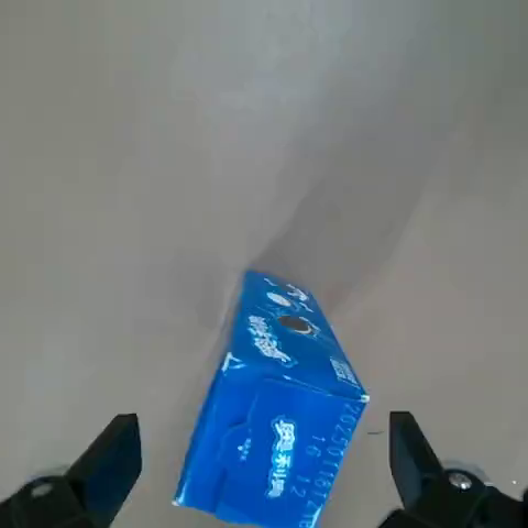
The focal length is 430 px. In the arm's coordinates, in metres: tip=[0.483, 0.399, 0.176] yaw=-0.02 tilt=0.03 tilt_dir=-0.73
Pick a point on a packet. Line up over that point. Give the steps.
Packet: pixel (279, 405)
Where the gripper would land: (268, 415)
Offset right in the picture ~ 0.004 m
Offset up in the picture ~ 0.009 m
Picture right, in the arm's axes = (cos(yaw), sin(yaw)) = (cos(-0.02), sin(-0.02)) = (1.000, -0.020)
Picture up, in the arm's axes = (-sin(yaw), cos(yaw)) = (0.020, 1.000)
Move = offset right * picture right + offset up * picture up = 0.004 * (1.000, -0.020) + 0.009 * (0.020, 1.000) = (0.004, 0.009) m
New position = tip + move = (0.483, 0.399) + (0.004, 0.009) = (0.487, 0.408) m
Distance to move = sqrt(0.004**2 + 0.009**2) = 0.010 m
Lined up before the move (within 0.02 m)? 0.010 < 0.02, so yes
